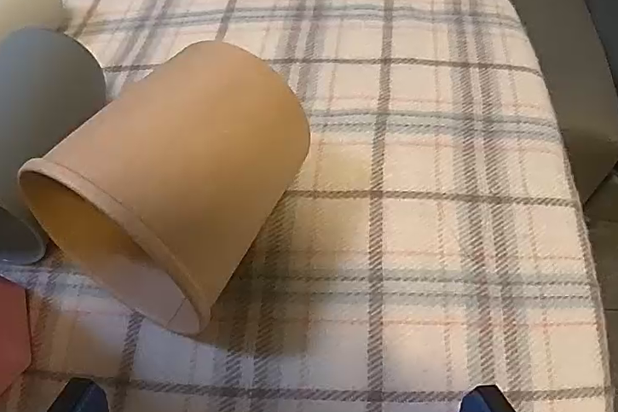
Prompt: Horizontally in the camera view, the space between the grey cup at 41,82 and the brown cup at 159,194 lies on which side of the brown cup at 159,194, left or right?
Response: Left

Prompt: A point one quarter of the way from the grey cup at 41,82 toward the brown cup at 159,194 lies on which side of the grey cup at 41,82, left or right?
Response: Right

